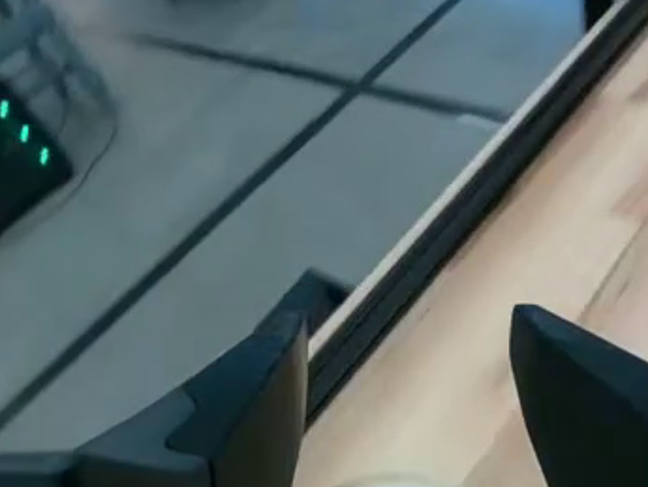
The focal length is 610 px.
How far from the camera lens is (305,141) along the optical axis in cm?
216.5

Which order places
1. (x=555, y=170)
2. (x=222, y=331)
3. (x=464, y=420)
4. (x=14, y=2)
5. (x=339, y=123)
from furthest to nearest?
(x=14, y=2), (x=339, y=123), (x=222, y=331), (x=555, y=170), (x=464, y=420)

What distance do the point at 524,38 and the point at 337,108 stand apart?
0.723 meters

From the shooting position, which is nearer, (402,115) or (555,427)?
(555,427)

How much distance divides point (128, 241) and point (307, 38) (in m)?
1.274

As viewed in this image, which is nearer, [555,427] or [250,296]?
[555,427]

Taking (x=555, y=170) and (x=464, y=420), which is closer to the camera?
(x=464, y=420)

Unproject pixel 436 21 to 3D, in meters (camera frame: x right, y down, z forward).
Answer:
(0.465, -0.912, 2.459)

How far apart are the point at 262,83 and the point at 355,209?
1043 millimetres

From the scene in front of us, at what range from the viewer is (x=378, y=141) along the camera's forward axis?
2.012m

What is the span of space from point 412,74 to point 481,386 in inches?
79.95

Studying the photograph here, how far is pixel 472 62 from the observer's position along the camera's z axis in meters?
2.153

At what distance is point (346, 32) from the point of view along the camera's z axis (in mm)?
2655

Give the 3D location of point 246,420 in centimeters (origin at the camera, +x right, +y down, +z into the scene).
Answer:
(-0.9, 2.0, 6.9)

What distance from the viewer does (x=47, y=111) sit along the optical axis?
3140 mm

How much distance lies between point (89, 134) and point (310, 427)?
2758 millimetres

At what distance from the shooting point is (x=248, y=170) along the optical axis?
216.7 cm

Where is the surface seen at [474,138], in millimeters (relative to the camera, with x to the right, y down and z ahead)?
(465, -325, 1851)

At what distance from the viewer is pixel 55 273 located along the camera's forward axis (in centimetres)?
213.7

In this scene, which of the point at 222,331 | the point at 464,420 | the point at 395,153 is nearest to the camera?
the point at 464,420

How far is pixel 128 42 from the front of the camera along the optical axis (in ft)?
11.476

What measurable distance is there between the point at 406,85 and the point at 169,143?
993 mm

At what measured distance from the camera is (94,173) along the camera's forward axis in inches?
100.31
